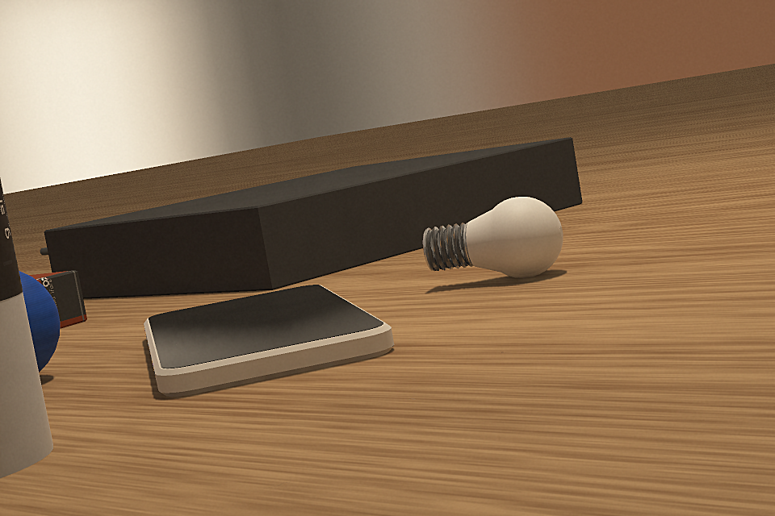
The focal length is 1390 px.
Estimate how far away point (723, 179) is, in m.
0.775
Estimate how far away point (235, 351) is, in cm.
40.0
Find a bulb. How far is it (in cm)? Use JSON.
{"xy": [499, 240], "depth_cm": 49.9}
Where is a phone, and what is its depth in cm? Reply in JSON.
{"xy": [260, 339], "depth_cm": 41.7}
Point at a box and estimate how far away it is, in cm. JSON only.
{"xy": [306, 222], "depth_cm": 62.7}
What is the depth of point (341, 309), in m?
0.452
